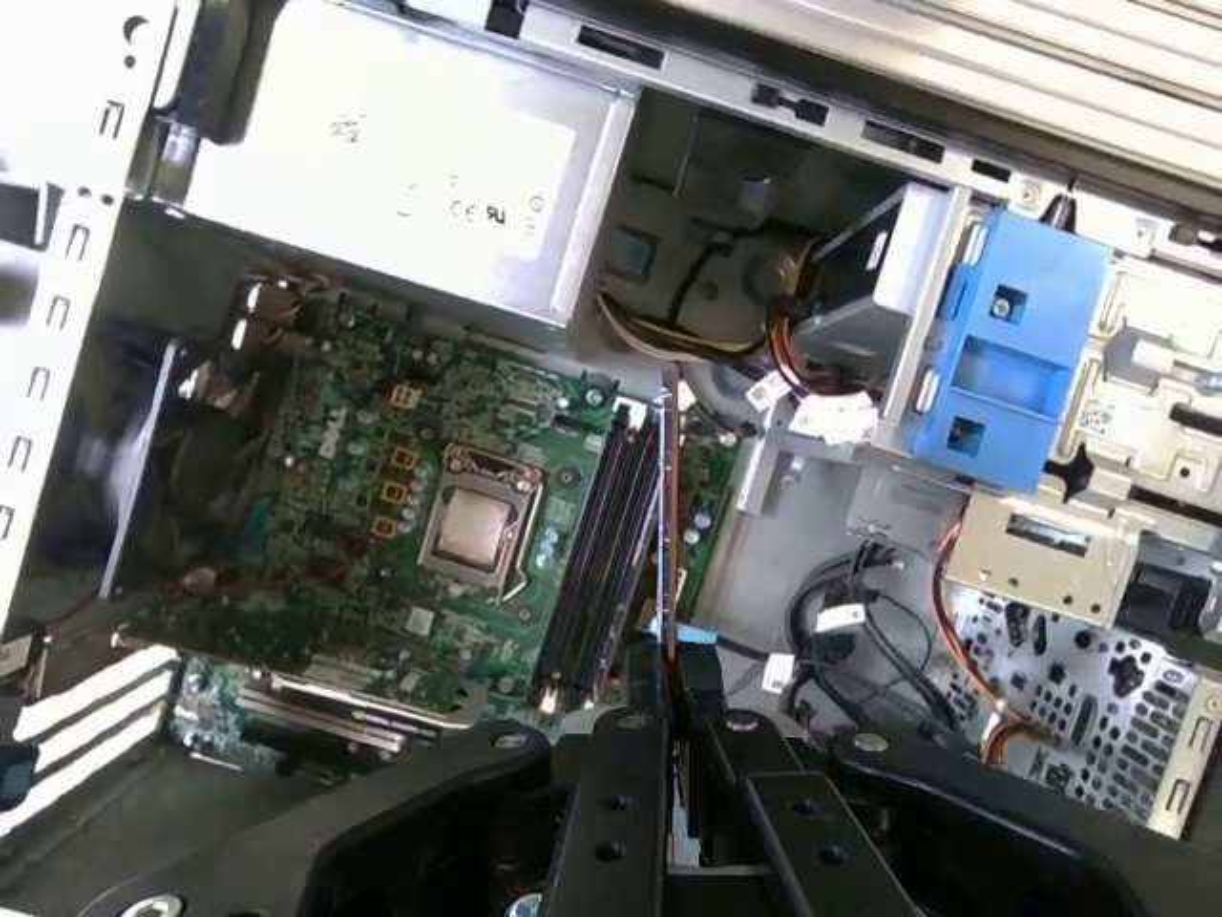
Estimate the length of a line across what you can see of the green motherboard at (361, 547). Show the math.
True span ≈ 17.5 cm
Endpoints: (320, 681), (429, 333)
Span in the image = √((429 - 320)² + (681 - 333)²) = 365 px
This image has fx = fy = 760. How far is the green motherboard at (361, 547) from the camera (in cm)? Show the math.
Depth = focal length × true span / span in the image = 760 × 17.5 / 365 = 36.4 cm
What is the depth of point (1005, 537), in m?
0.248
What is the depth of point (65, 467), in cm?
23.6
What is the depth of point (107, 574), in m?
0.245
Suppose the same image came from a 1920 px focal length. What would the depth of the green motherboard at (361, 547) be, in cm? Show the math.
Depth = focal length × true span / span in the image = 1920 × 17.5 / 365 = 92.1 cm
